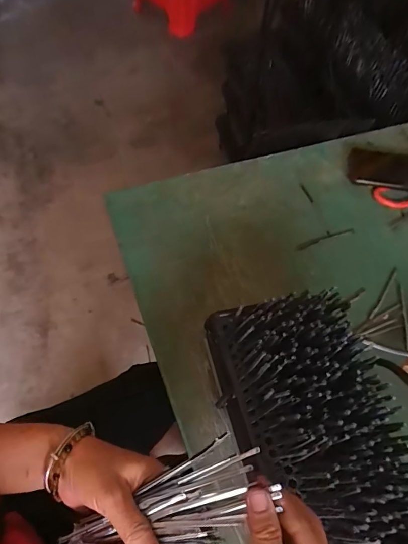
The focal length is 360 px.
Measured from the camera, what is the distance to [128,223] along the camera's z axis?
1.852 ft

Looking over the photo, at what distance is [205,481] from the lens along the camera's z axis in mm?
279

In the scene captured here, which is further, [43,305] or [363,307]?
[43,305]

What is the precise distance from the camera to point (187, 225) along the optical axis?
0.591 metres

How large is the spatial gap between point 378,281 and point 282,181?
217 mm

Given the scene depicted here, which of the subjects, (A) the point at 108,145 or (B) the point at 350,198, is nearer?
(B) the point at 350,198

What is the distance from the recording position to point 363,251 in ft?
1.936

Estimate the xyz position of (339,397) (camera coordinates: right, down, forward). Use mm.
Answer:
(124, 117, 337)

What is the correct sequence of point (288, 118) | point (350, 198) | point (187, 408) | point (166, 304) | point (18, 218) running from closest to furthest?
point (187, 408) → point (166, 304) → point (350, 198) → point (18, 218) → point (288, 118)

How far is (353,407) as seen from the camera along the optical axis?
0.333m

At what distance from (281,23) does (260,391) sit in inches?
46.25

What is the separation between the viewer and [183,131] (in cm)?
161.6

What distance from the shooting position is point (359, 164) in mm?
683

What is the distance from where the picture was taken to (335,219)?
61.6cm

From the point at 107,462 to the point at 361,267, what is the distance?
461 mm

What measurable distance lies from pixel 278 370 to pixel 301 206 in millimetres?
347

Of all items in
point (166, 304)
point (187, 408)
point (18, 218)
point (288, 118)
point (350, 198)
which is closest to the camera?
point (187, 408)

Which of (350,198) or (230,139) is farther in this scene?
(230,139)

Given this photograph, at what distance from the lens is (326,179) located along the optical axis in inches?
25.91

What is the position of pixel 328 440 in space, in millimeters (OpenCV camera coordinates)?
(107, 147, 312)

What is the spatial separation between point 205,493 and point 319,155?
0.588 meters

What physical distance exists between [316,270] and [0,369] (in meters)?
0.982

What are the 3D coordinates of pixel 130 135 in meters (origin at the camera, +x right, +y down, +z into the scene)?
(-0.304, -0.547, 1.522)
